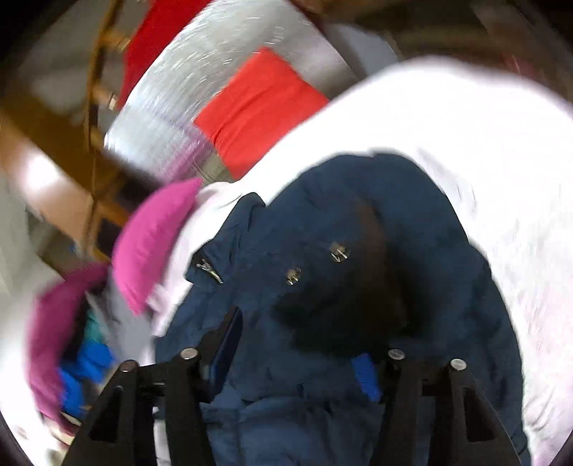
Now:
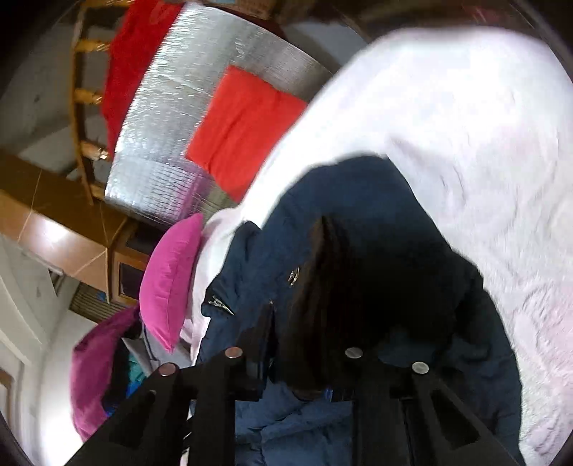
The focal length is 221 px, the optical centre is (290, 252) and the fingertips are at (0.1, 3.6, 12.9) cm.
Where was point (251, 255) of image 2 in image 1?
[254, 225]
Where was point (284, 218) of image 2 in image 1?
[301, 193]
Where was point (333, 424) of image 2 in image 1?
[339, 399]
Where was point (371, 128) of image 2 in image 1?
[399, 133]
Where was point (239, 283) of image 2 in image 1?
[235, 250]
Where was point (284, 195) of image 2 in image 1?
[306, 172]
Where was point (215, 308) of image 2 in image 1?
[201, 272]
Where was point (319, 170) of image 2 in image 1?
[347, 157]
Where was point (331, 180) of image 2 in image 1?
[360, 169]
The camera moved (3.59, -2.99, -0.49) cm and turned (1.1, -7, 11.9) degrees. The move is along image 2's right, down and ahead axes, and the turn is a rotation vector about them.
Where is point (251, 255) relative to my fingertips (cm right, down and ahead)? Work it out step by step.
Same point in image 1: (254, 225)
Lens distortion: small
Corrected for the turn = (254, 225) rotated by (-1.1, 7, -11.9) degrees = (277, 235)
Shift in x = 277 - 251 = 26 px
Pixels from centre = 277 - 290 = -13 px
Depth = (focal length * move right - pixels from centre * move ahead) / shift = (221 * 3.59 - (-13) * (-0.49)) / 26 = (793.39 - 6.37) / 26 = 787.02 / 26 = 30.3 cm
Right of the camera = (x - centre x) * depth / focal length = (251 - 290) * 30.3 / 221 = -5.3 cm
Down from the camera = (y - centre y) * depth / focal length = (255 - 252) * 30.3 / 221 = 0.4 cm
From the fingertips = (right, down, depth) - fingertips = (-5.3, 0.4, 30.3) - (0.1, 3.6, 12.9) = (-5.4, -3.2, 17.4) cm
If I closed now, would that point be between the fingertips? no
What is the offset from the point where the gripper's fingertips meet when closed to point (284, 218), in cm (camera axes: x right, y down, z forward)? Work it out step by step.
Same point in image 1: (301, 193)
Lens distortion: small
Corrected for the turn = (301, 193) rotated by (-1.1, 7, -11.9) degrees = (316, 193)
Shift in x = 316 - 284 = 32 px
Pixels from centre = 316 - 290 = 26 px
Depth = (focal length * move right - pixels from centre * move ahead) / shift = (221 * 3.59 - 26 * (-0.49)) / 32 = (793.39 - (-12.74)) / 32 = 806.13 / 32 = 25.2 cm
Right of the camera = (x - centre x) * depth / focal length = (284 - 290) * 25.2 / 221 = -0.7 cm
Down from the camera = (y - centre y) * depth / focal length = (218 - 252) * 25.2 / 221 = -3.9 cm
From the fingertips = (right, down, depth) - fingertips = (-0.7, -3.9, 25.2) - (0.1, 3.6, 12.9) = (-0.8, -7.5, 12.3) cm
If I closed now, would that point be between the fingertips? no
